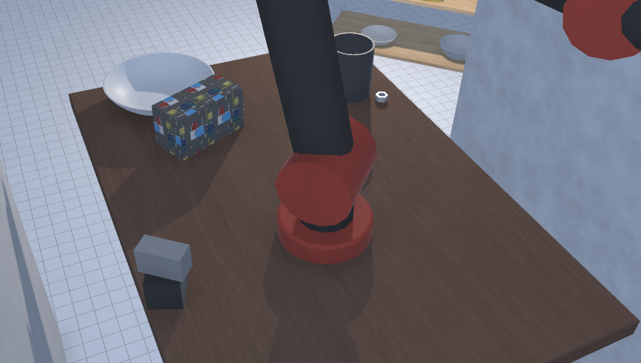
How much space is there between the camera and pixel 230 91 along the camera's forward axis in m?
1.05

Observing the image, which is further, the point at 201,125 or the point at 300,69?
the point at 201,125

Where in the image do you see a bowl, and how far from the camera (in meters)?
[153, 79], 1.197 meters

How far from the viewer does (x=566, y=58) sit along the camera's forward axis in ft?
4.20

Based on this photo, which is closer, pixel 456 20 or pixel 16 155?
pixel 16 155

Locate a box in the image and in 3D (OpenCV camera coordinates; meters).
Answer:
[198, 116], at (-0.185, -0.099, 1.013)

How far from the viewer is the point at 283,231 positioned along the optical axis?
0.88 meters

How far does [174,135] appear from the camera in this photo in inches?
39.82

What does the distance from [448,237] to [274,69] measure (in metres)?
0.35

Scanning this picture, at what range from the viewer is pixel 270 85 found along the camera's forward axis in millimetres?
1212

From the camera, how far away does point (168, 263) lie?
77.3cm

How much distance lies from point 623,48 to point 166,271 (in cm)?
56.1

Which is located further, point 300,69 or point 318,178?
point 318,178

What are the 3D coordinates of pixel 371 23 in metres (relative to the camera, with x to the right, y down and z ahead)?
(0.208, -0.646, 2.721)

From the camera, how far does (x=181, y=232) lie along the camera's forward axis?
915mm

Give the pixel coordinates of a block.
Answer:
[163, 258]

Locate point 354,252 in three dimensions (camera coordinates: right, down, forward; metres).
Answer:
(0.044, 0.093, 0.877)

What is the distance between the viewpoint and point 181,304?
31.82 inches

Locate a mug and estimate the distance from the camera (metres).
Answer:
(355, 64), 1.128 metres

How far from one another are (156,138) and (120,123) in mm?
92

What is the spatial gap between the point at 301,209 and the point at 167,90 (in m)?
0.46
